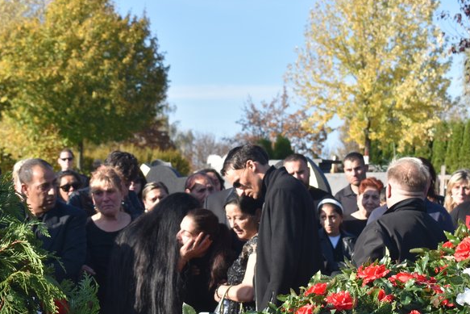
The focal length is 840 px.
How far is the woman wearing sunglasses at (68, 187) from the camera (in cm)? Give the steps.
Edge pixels: (67, 170), (67, 203)
Physical size: about 30.2 cm
Apparent size = 203 - 170 = 33 px
Depth = focal length * physical size / apparent size = 840 * 30.2 / 33 = 768.7 cm
